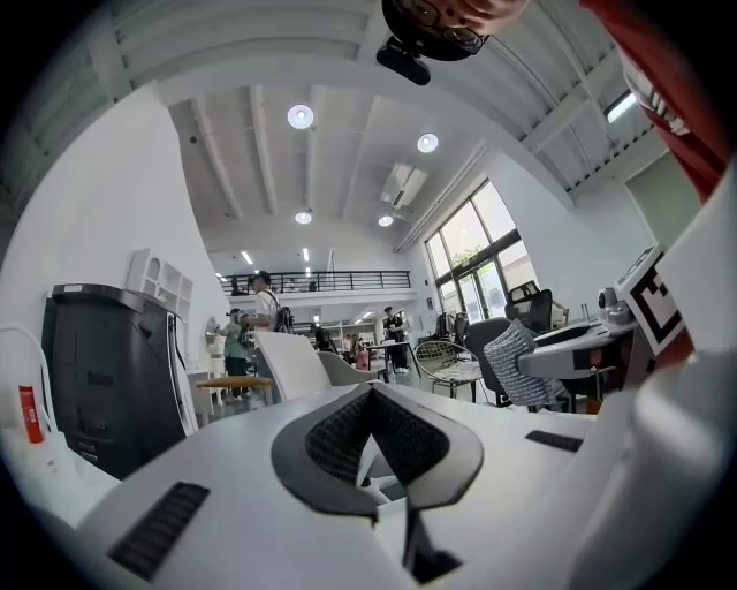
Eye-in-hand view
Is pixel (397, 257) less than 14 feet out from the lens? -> no
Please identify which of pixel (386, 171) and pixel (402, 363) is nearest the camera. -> pixel (402, 363)
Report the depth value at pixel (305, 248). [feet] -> approx. 18.4 feet
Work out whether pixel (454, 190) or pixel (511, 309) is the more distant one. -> pixel (454, 190)
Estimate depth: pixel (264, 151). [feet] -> approx. 10.7 feet
